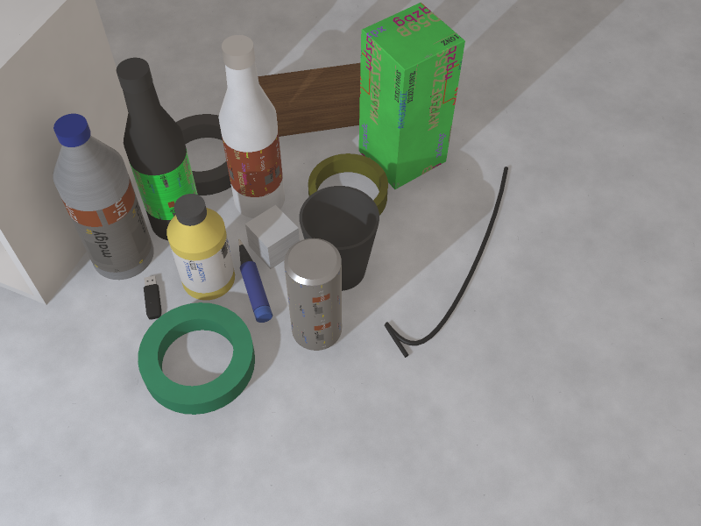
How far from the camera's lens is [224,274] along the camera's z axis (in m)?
0.839

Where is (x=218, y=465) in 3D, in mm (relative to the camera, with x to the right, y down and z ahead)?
(-126, 193, 756)

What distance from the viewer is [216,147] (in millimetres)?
983

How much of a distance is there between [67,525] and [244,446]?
0.174 metres

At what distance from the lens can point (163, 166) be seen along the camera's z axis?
2.622 ft

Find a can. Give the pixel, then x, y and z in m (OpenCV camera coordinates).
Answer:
[315, 293], at (-0.033, 0.028, 0.727)

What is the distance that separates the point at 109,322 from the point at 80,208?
0.455 feet

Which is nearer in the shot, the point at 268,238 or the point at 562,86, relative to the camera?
the point at 268,238

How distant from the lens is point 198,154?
3.203 ft

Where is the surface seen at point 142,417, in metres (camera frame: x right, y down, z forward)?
(-0.206, 0.153, 0.783)

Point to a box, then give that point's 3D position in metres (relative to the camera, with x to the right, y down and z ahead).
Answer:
(408, 92), at (0.061, -0.177, 0.821)

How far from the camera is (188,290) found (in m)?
0.854

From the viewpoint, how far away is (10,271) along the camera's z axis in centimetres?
86.6

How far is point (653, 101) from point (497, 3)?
27.0 cm

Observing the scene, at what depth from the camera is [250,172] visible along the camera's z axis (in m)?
0.853

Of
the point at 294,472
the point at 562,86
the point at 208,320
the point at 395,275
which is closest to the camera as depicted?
the point at 294,472

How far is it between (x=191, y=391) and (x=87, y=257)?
226 millimetres

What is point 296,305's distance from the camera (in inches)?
29.78
